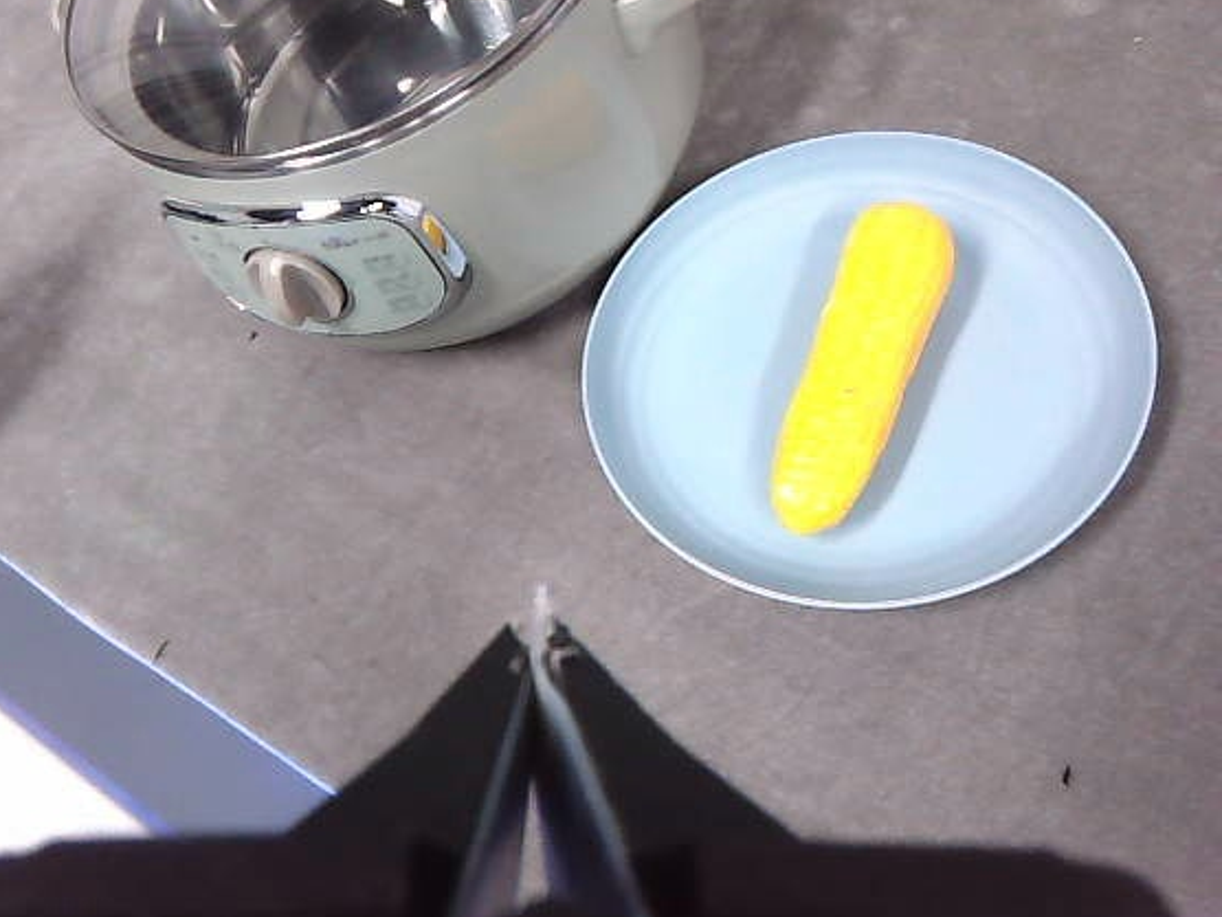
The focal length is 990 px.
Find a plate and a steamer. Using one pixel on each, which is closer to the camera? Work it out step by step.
Plate: at (1036, 370), depth ≈ 36.2 cm
Steamer: at (407, 126), depth ≈ 32.6 cm
Depths: 32.6 < 36.2
Closer to the camera: steamer
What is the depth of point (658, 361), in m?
0.409
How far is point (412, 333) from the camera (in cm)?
40.9
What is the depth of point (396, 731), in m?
0.380
